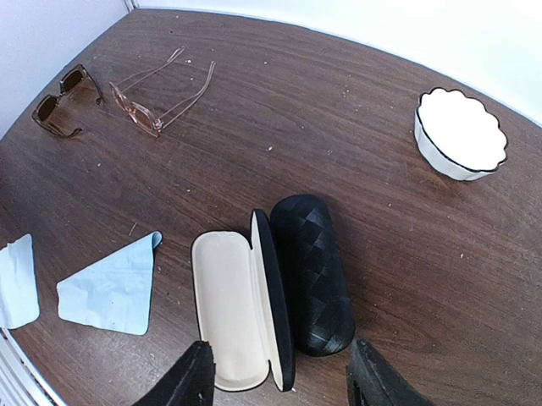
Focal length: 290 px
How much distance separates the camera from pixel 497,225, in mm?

Approx. 289 mm

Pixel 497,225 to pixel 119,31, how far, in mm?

Approx. 842 mm

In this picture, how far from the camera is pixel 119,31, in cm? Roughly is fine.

Approx. 55 cm

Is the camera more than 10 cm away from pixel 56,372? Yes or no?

Yes

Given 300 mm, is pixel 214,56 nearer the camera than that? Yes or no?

No

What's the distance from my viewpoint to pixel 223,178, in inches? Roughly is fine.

Approx. 13 in

